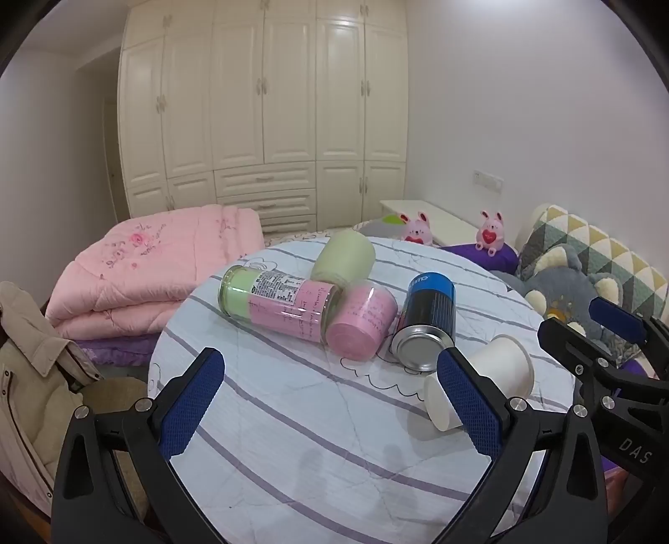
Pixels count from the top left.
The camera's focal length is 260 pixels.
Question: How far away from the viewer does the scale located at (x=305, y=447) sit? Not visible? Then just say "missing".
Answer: missing

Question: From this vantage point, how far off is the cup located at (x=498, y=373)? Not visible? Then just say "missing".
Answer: That's 163 millimeters.

